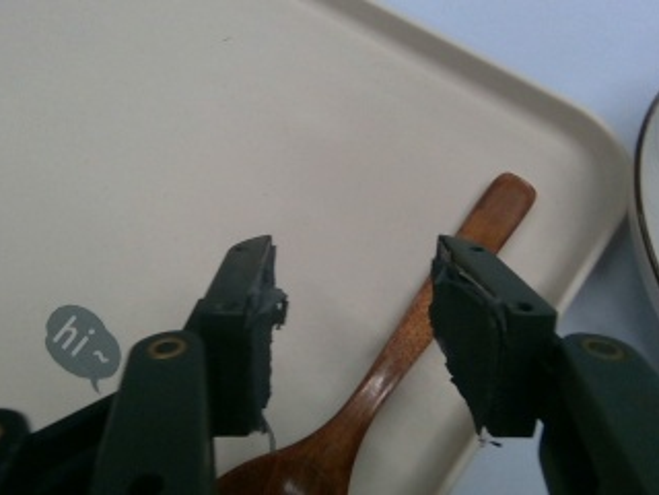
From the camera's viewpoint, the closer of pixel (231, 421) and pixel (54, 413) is pixel (231, 421).
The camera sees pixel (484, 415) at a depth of 7.6 cm.
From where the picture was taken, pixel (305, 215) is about 16.8 cm away.
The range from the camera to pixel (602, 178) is 16.8 cm.
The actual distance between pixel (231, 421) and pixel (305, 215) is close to 10.3 cm.
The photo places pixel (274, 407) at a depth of 13.9 cm.
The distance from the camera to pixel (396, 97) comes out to 19.1 cm.
